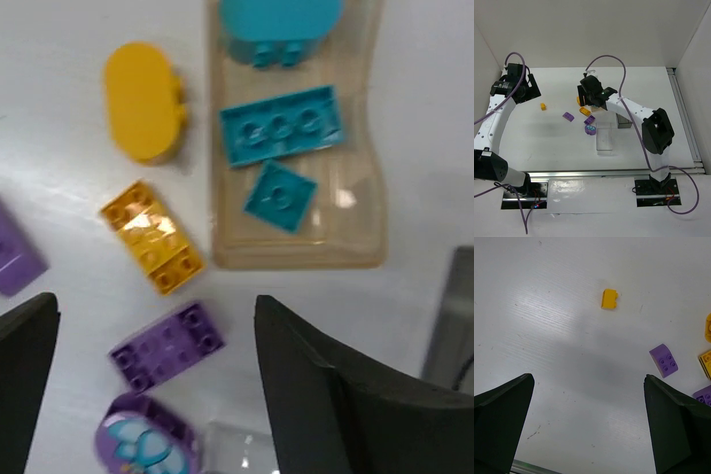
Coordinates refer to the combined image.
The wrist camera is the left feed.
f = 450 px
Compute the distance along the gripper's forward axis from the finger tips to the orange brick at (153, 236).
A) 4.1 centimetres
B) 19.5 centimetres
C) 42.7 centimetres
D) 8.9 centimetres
D) 8.9 centimetres
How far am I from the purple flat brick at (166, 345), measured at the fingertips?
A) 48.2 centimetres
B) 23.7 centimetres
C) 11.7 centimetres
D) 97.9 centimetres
C) 11.7 centimetres
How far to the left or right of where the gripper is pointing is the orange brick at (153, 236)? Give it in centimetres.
Left: 0.6 centimetres
